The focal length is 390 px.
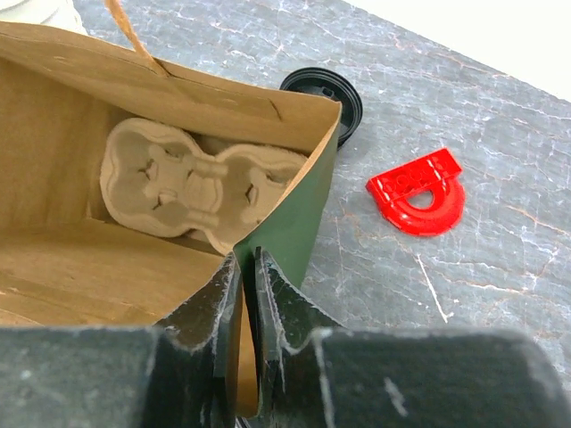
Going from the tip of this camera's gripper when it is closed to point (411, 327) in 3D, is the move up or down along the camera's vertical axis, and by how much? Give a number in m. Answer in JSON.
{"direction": "down", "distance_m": 0.088}

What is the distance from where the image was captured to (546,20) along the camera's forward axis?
1.554ft

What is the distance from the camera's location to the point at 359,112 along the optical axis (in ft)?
1.381

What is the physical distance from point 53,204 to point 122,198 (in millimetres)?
54

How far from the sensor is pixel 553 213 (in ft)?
1.397

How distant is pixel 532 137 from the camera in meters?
0.471

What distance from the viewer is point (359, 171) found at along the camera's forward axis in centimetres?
44.2

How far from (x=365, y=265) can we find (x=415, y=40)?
339 millimetres

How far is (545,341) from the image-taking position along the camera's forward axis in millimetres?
365

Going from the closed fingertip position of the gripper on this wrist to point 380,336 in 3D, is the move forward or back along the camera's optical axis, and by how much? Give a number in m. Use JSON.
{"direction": "back", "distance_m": 0.115}

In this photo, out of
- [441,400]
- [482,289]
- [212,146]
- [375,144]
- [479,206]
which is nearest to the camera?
[441,400]

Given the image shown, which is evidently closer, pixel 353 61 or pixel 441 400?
pixel 441 400

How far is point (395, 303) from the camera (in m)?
0.375

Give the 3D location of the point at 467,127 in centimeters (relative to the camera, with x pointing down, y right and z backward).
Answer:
(-10.3, 21.5, -47.6)

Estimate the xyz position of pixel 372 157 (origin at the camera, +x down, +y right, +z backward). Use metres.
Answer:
(-0.065, 0.098, -0.451)

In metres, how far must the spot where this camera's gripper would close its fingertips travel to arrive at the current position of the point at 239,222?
0.163

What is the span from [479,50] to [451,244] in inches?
11.58

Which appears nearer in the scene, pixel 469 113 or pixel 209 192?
pixel 209 192

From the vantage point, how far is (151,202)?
1.043 feet

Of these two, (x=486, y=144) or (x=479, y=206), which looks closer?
(x=479, y=206)

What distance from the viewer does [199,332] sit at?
0.241 feet

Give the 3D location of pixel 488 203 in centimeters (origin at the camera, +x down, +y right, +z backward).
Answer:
(-1.1, 21.5, -42.8)

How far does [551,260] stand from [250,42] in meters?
0.443

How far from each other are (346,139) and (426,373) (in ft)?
1.457

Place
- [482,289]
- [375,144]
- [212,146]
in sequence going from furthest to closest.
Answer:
[375,144] → [482,289] → [212,146]

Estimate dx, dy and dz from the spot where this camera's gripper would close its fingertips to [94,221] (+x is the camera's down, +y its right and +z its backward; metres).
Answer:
(-0.011, -0.149, -0.168)

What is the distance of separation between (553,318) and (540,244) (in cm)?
7.5
